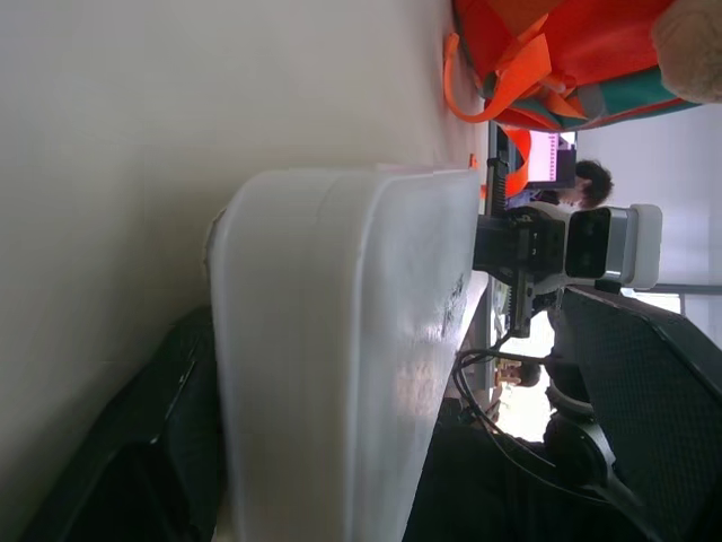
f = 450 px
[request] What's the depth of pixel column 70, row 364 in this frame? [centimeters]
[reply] Around 6.1 centimeters.
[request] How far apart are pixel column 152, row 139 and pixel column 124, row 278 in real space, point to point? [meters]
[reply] Just about 0.022 meters.
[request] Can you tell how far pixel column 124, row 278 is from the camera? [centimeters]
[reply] About 6.7 centimeters.
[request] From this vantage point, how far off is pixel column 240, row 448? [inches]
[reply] 2.6 inches.
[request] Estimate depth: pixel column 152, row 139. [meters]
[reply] About 0.068 meters.
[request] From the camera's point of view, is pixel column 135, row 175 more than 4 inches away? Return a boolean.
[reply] False
